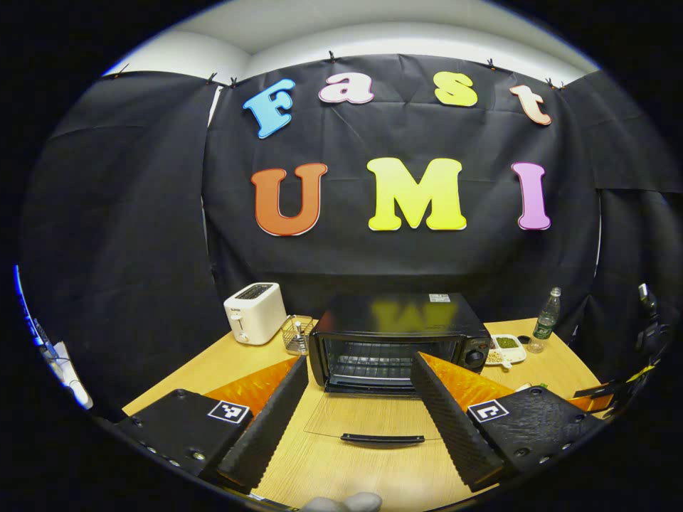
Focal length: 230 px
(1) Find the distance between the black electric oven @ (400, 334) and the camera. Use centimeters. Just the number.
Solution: 33.2
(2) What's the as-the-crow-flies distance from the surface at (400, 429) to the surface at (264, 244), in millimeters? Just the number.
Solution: 757
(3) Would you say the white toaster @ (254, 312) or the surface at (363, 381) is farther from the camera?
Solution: white toaster @ (254, 312)
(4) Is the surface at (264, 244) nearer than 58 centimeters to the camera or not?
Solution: Nope
